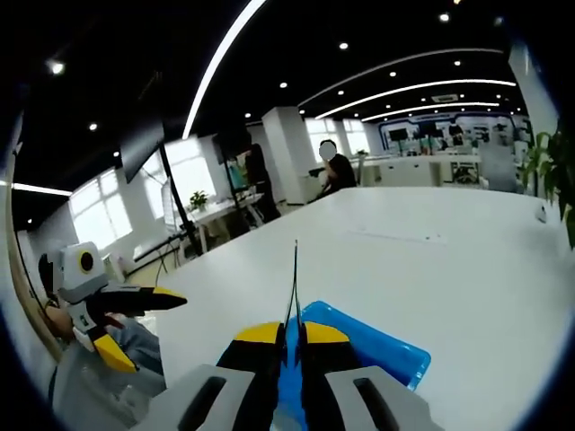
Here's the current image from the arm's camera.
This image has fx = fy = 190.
Q1. which one is more distant the spot at (x=381, y=151) or the spot at (x=197, y=136)
A1. The spot at (x=381, y=151)

Q2. which one is more distant the spot at (x=434, y=142) or the spot at (x=450, y=195)
A2. The spot at (x=434, y=142)

Q3. which one is more distant the spot at (x=153, y=200) or the spot at (x=385, y=136)
A3. The spot at (x=385, y=136)

Q4. Find the distance between the spot at (x=311, y=102) and the camera.
A4. 13.1 feet

